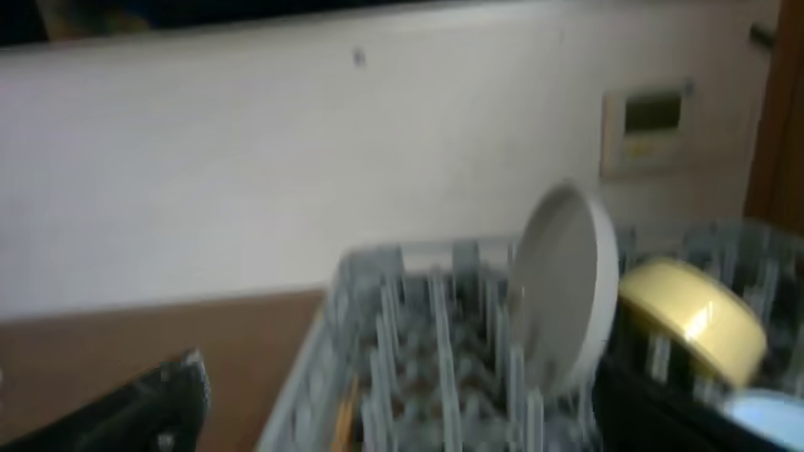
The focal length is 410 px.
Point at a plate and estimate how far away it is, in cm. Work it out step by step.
Pixel: (567, 289)
Edges: (564, 182), (564, 394)
Size in the image = 394 - 182 = 212 px
Actual size ~ 16.9 cm
Distance = focal length * actual size / size in the image = 410 * 16.9 / 212 = 32.7 cm
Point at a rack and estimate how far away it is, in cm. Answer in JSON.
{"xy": [427, 340], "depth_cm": 46.4}
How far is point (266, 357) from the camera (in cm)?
49.4
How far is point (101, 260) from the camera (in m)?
0.64
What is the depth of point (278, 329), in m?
0.56
